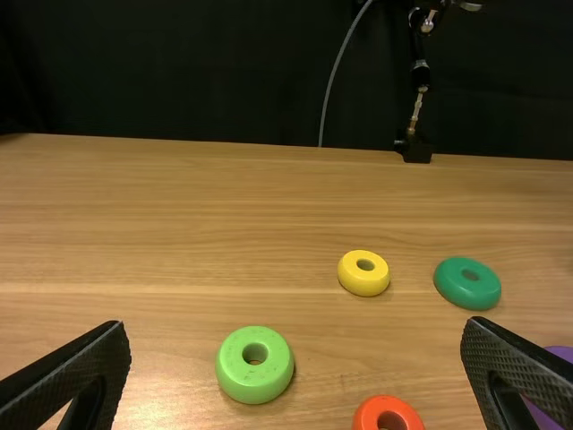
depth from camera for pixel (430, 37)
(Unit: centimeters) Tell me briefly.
From the viewpoint of this photo, pixel (430, 37) is 63.5cm away.
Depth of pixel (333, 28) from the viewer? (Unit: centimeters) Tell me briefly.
Along the camera's viewing axis, pixel (333, 28) is 59.4cm out.
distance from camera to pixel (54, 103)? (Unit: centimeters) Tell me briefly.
The depth of pixel (54, 103) is 63.3cm.
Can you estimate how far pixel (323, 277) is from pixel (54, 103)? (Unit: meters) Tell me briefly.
The direct distance between pixel (54, 103) and pixel (323, 277) works out to 0.610m.
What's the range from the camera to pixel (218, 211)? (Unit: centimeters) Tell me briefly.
Seen from the camera, pixel (218, 211) lies at a depth of 41.8cm.
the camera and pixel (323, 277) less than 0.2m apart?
No
